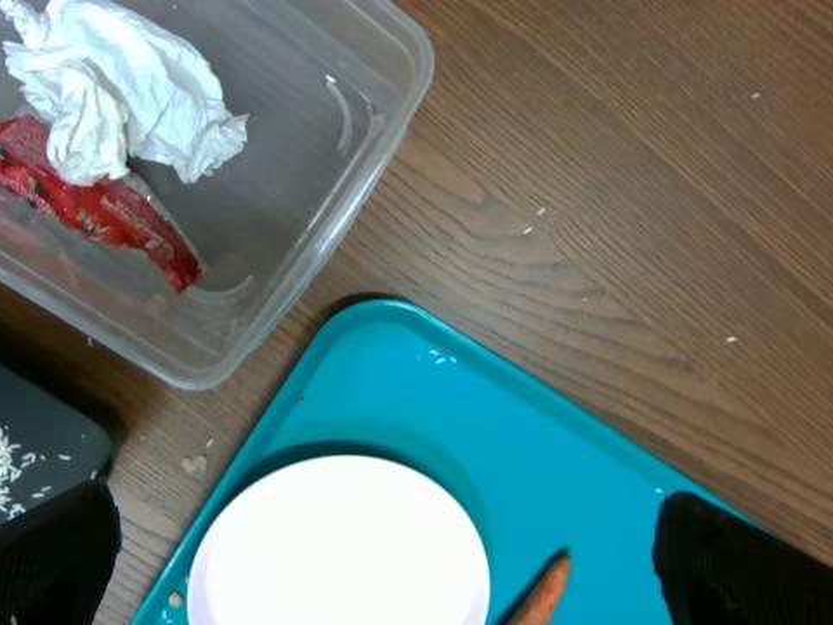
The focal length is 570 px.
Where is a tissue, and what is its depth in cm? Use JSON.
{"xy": [118, 84], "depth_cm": 27.9}
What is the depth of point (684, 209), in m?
0.369
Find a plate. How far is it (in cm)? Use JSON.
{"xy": [342, 546], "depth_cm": 36.1}
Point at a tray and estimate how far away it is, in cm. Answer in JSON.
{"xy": [400, 393], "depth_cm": 35.9}
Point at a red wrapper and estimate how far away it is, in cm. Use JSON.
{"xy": [106, 209], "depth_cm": 29.3}
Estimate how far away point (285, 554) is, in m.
0.357
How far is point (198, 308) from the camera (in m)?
0.336
